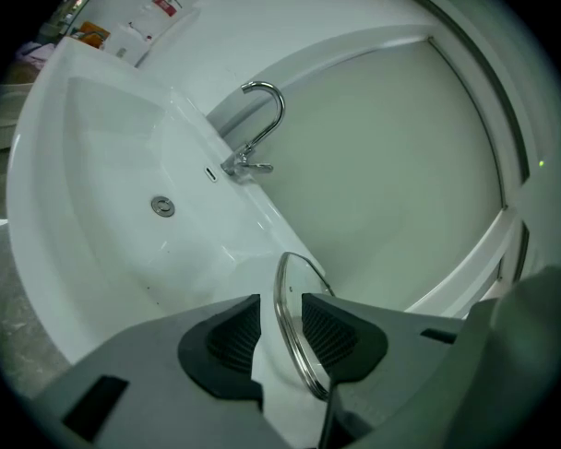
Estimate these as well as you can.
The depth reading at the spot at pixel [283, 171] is 58.3 centimeters.
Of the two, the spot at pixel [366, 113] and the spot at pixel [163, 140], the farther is the spot at pixel [366, 113].
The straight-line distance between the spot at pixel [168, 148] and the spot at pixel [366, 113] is 81.0 centimeters.
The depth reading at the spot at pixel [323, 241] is 63.6 centimeters.
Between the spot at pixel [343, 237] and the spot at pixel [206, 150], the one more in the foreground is the spot at pixel [206, 150].
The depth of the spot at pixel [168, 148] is 32.7 centimeters.
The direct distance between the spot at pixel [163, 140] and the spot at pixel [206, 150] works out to 15.0 centimeters.
